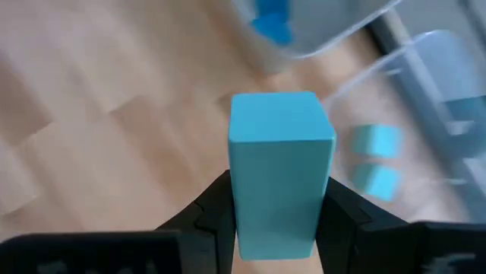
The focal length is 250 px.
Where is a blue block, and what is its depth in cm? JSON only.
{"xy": [282, 135], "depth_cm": 7.1}
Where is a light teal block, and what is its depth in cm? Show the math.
Pixel: (375, 178)
Opposite edges: (370, 194), (381, 165)
Size in pixels = sqrt((381 - 370)^2 + (194 - 165)^2) = 31 px
Actual size ≈ 3.1 cm
Distance from the camera = focal length * actual size / size in pixels = 250 * 3.1 / 31 = 25.0 cm
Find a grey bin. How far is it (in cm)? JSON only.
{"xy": [324, 20], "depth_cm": 26.7}
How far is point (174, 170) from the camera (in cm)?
24.5
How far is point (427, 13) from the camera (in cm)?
28.5
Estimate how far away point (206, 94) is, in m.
0.25
